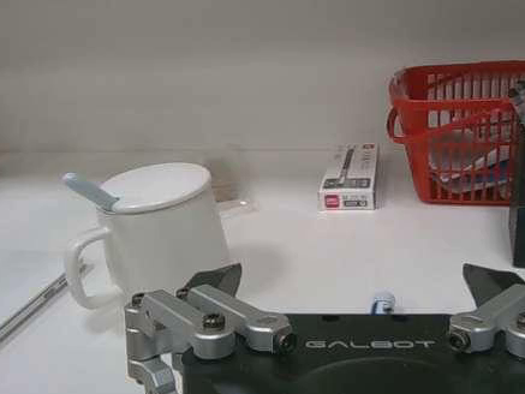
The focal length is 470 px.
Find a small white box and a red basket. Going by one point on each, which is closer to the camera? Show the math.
Small white box: pixel (348, 185), depth ≈ 49.6 cm
Red basket: pixel (452, 107), depth ≈ 42.2 cm
Compare the depths: 42.2 < 49.6
Closer to the camera: red basket
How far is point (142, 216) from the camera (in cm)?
31.9
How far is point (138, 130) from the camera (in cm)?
72.0
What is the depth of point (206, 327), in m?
0.119
